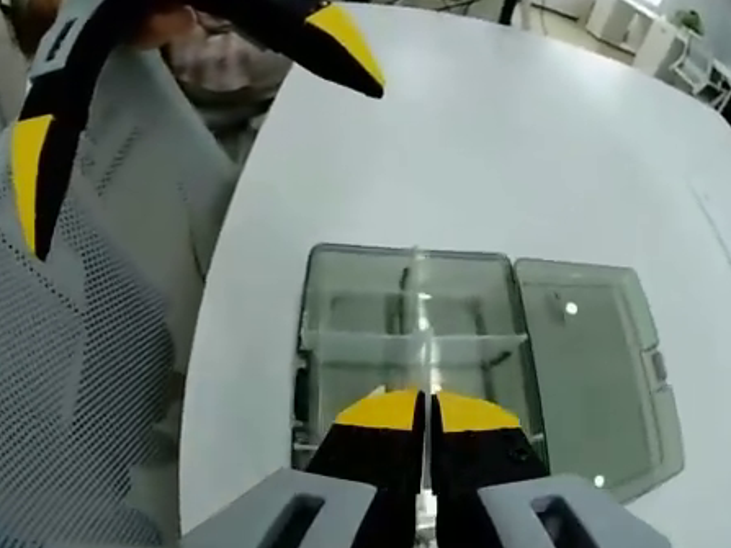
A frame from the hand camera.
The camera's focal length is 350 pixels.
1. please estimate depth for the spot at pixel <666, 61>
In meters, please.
1.86 m
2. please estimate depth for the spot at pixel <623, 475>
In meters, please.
0.13 m
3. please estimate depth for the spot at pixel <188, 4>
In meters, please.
0.12 m
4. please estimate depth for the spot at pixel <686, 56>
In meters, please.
1.61 m
